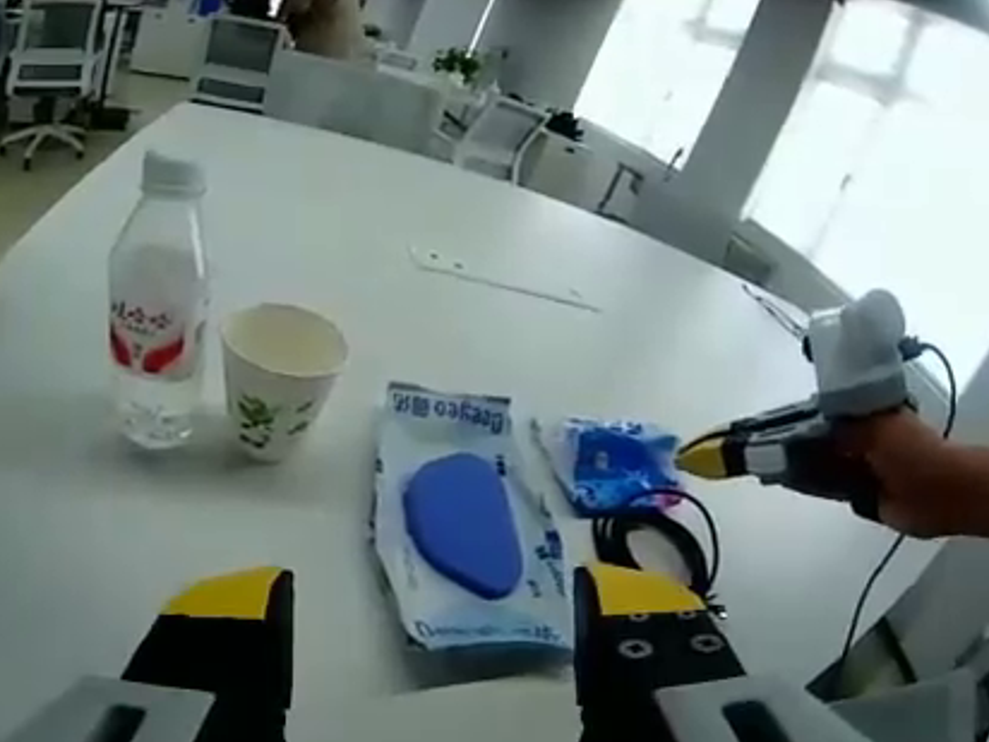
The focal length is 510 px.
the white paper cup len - 8.8 cm.
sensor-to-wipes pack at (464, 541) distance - 29.6 cm.
